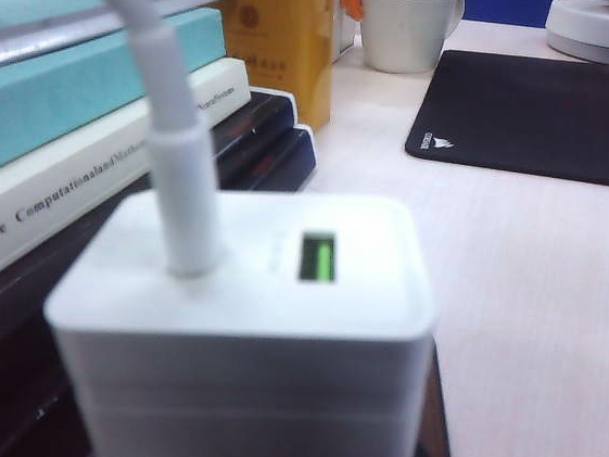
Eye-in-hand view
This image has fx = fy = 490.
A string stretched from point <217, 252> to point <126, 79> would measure 16.6 centimetres.
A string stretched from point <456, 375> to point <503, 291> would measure 5.8 centimetres.
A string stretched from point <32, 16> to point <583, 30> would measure 57.7 centimetres.
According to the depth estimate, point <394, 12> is 47.5 centimetres from the camera.
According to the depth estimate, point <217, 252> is 6.3 centimetres from the camera.
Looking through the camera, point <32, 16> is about 21.3 centimetres away.
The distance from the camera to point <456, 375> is 18.4 centimetres.
